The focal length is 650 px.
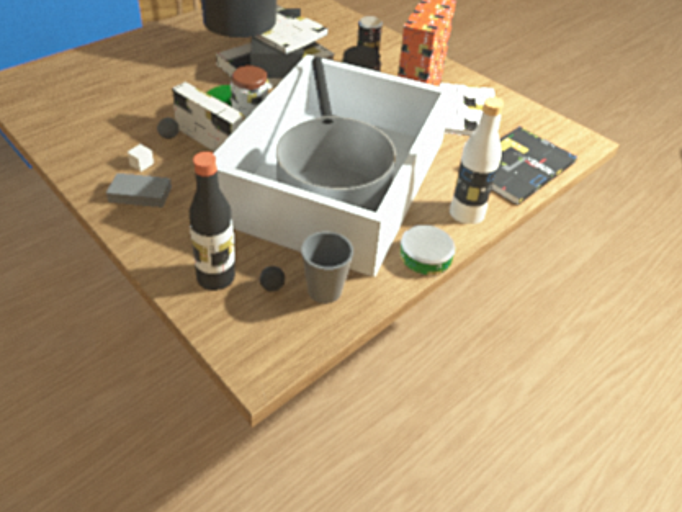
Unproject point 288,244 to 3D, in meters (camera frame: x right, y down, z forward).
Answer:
(-0.087, -0.020, 1.071)

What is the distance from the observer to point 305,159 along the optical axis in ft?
3.882

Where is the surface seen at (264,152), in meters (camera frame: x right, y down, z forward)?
(-0.146, -0.194, 1.209)

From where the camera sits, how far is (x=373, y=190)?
1032 millimetres

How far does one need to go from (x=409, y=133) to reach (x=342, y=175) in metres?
0.198

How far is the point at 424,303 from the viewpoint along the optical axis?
2017mm

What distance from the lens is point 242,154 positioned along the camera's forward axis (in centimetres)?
112.1

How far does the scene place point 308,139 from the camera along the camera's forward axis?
3.795ft

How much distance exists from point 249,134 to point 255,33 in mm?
355

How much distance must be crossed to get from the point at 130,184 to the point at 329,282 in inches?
16.69

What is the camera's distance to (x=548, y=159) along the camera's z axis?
1.258 metres

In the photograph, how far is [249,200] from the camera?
1.036m

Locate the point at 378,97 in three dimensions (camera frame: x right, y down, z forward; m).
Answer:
(0.074, -0.315, 1.275)

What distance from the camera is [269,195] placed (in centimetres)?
101.1

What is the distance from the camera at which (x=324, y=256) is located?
1.005 metres
